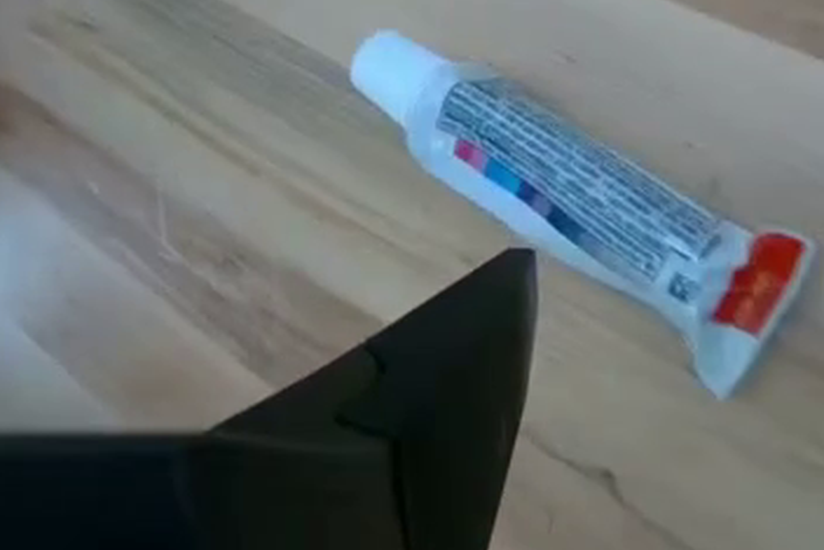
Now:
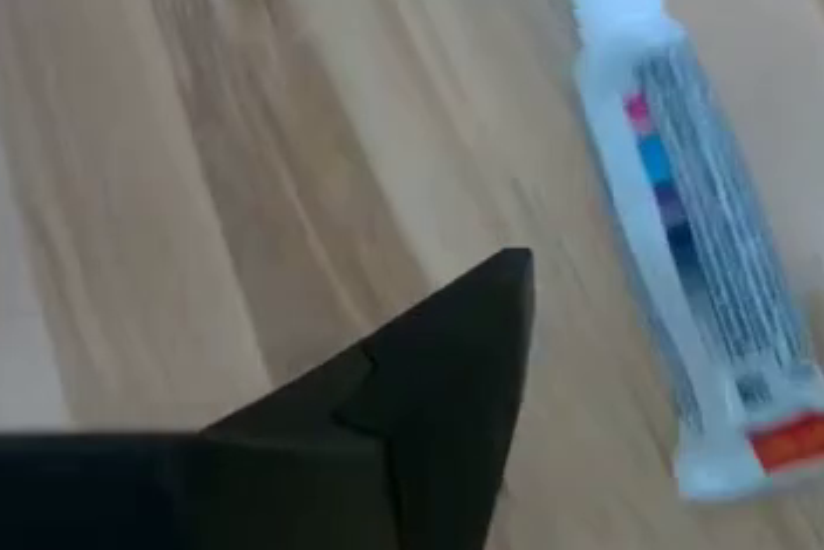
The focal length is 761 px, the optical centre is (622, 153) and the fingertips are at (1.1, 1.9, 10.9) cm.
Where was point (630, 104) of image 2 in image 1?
[458, 151]
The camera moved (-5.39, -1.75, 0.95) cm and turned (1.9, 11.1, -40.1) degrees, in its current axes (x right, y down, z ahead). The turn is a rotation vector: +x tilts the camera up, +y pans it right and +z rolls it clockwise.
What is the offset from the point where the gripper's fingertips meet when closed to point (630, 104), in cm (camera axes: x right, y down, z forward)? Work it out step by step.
Match in image 1: (458, 151)
Lens distortion: small
With the camera's turn undone = (458, 151) rotated by (-1.9, -11.1, 40.1) degrees = (342, 12)
Parallax in x = 342 - 630 = -288 px
Pixels from centre = 342 - 622 = -280 px
Depth = (focal length · move right - pixels from centre · move ahead) / parallax = (761 · (-5.39) - (-280) · 0.95) / (-288) = (-4101.79 - (-266)) / (-288) = -3835.79 / (-288) = 13.3 cm
Right of the camera = (x - centre x) · depth / focal length = (630 - 622) · 13.3 / 761 = 0.1 cm
Down from the camera = (y - centre y) · depth / focal length = (104 - 153) · 13.3 / 761 = -0.9 cm
From the fingertips = (right, down, depth) - fingertips = (0.1, -0.9, 13.3) - (1.1, 1.9, 10.9) = (-1.0, -2.8, 2.4) cm
Between the fingers? no
